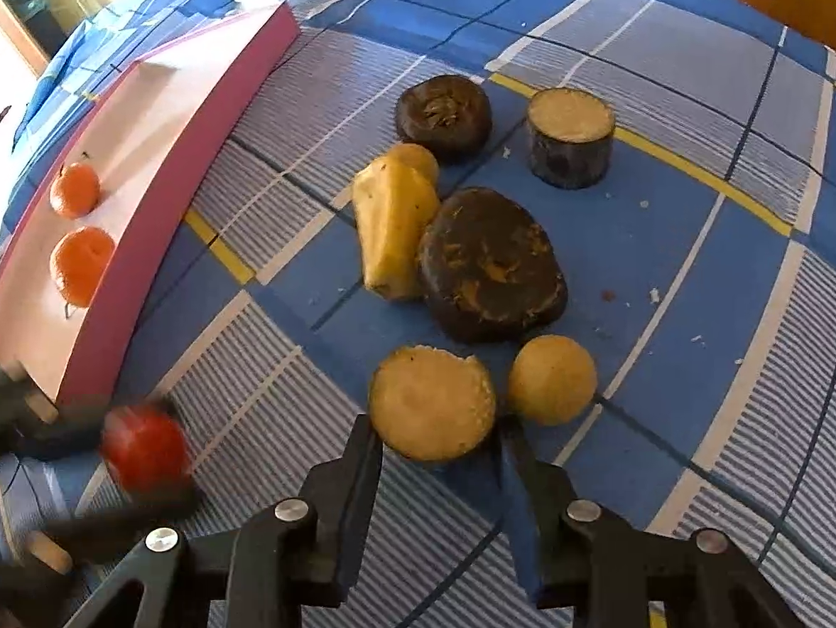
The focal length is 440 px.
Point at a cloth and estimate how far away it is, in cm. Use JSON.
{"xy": [766, 312], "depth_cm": 12.6}
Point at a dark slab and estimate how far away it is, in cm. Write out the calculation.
Position in the image: (492, 266)
Opposite edges: (455, 192), (516, 339)
Span in pixels = √((516 - 455)² + (339 - 192)²) = 159 px
Actual span ≈ 4.9 cm
Depth = focal length · actual span / span in pixels = 440 · 4.9 / 159 = 13.6 cm
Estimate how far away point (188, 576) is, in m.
0.060
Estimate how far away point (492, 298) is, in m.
0.124
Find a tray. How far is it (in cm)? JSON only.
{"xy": [176, 156], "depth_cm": 18.1}
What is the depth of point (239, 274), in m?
0.173
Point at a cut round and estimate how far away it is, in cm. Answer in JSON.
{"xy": [432, 405], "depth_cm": 10.9}
